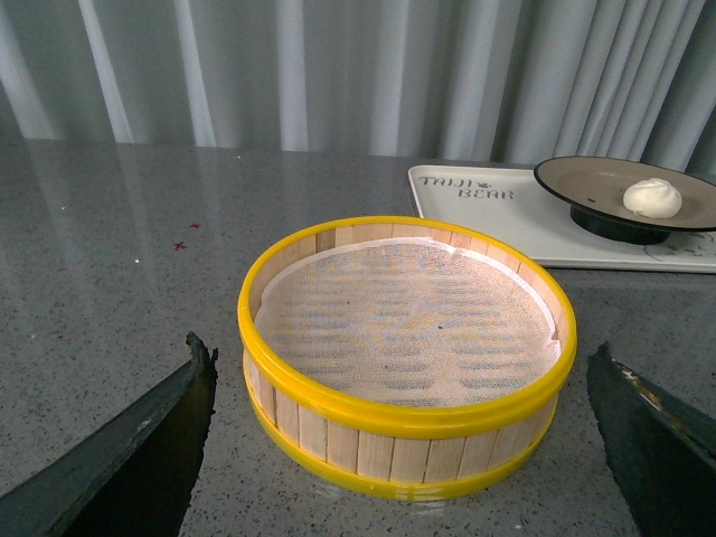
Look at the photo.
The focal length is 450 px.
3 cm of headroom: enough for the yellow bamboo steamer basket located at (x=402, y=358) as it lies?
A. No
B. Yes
A
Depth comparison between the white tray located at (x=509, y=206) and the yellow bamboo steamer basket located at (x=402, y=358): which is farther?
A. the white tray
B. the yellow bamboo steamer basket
A
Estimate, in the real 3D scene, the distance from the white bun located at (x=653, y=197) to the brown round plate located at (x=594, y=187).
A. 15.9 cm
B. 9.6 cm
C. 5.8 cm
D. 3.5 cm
B
